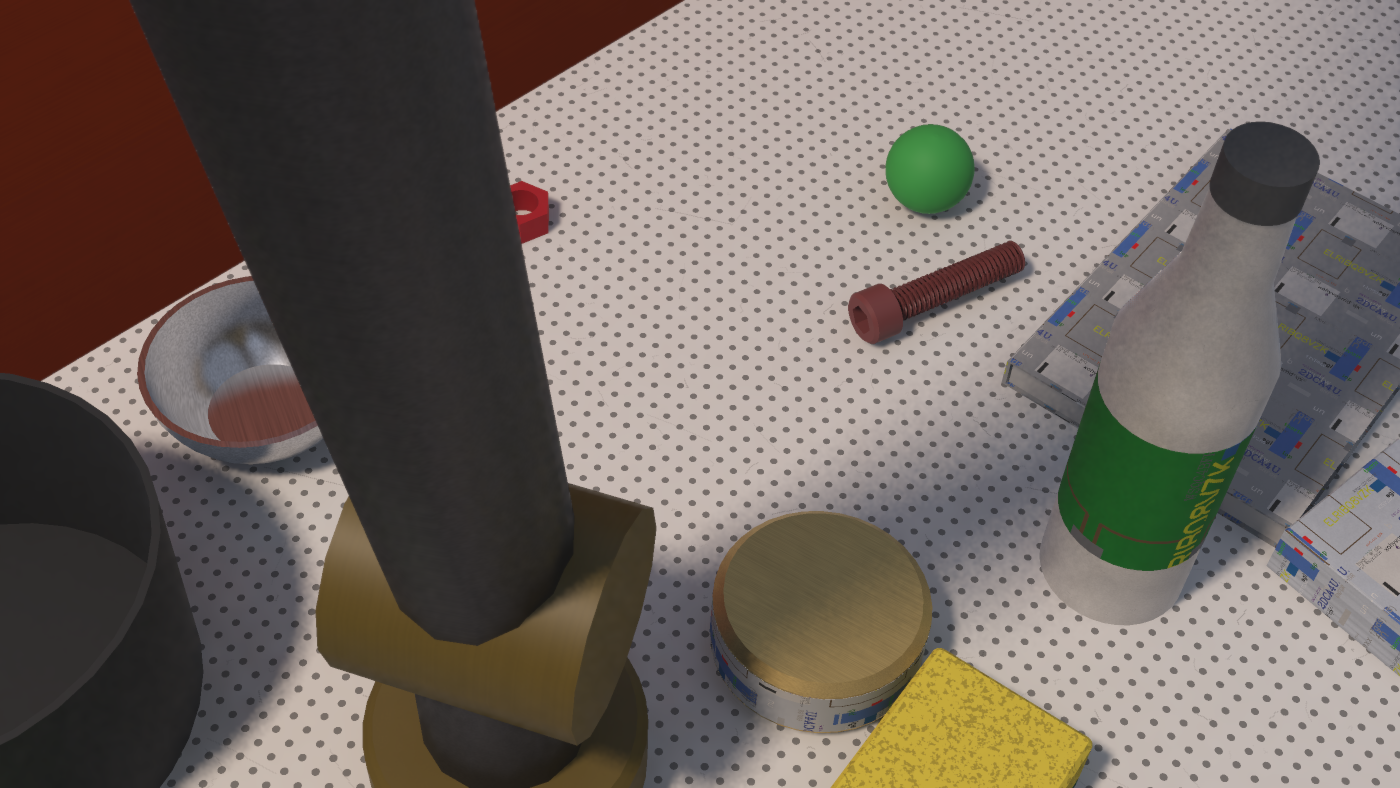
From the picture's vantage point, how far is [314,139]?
0.315 meters

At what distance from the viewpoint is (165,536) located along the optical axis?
0.621 metres

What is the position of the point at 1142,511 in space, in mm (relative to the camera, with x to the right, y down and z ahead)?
(165, 44, 650)

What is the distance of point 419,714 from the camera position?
608 millimetres

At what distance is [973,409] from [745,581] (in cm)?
16.1

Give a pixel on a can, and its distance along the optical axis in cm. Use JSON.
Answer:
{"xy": [819, 621], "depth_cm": 66.4}

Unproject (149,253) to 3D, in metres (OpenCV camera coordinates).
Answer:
(-0.350, -0.089, 1.109)

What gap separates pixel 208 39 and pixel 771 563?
0.421m

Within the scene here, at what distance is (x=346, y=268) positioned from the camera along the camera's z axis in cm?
35.0

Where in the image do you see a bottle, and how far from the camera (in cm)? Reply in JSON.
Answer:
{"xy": [1179, 391], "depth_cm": 60.0}

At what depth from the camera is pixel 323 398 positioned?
1.339 ft

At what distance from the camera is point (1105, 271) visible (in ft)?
2.665

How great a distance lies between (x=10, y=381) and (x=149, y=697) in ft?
0.432

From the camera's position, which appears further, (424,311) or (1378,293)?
(1378,293)

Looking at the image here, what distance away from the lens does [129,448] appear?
629mm

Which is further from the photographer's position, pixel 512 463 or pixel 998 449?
pixel 998 449

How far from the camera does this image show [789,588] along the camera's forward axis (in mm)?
673

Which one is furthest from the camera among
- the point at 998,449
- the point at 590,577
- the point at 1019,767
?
the point at 998,449

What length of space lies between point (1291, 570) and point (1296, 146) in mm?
231
